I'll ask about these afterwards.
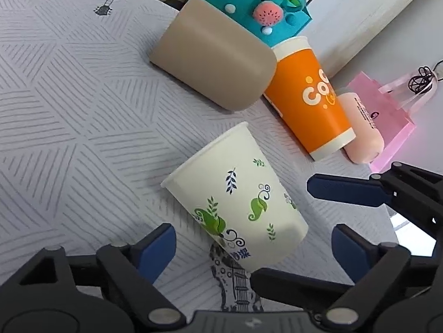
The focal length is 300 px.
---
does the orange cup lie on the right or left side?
Right.
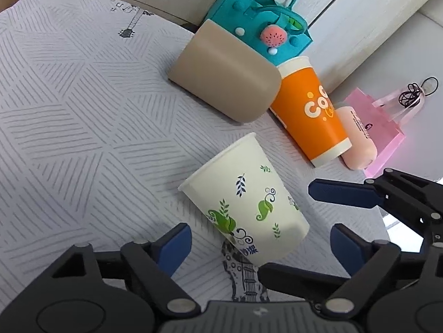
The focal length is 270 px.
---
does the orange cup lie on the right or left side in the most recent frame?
Right.
